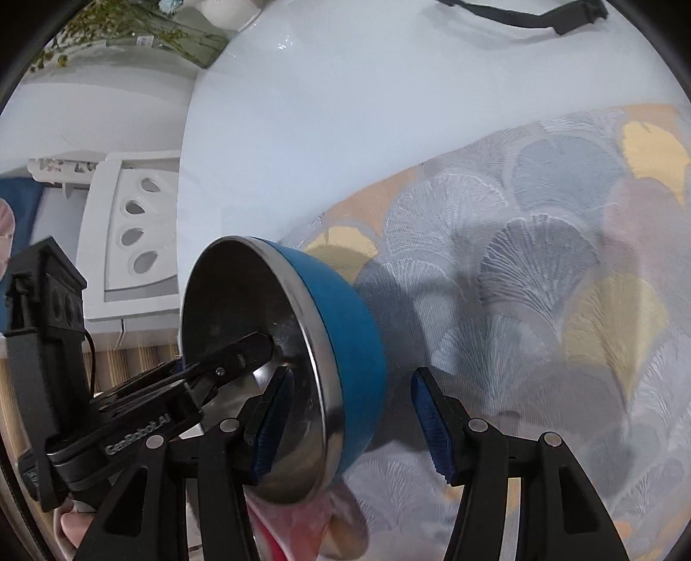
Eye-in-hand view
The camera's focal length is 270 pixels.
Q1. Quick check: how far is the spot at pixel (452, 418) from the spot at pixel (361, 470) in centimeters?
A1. 10.4

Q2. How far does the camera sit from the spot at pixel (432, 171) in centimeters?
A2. 11.9

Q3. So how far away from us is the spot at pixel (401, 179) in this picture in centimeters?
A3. 12.9

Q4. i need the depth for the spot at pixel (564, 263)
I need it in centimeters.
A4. 8.7

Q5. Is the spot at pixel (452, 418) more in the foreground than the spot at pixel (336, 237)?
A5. Yes

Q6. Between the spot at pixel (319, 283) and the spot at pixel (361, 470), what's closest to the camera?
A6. spot at pixel (319, 283)

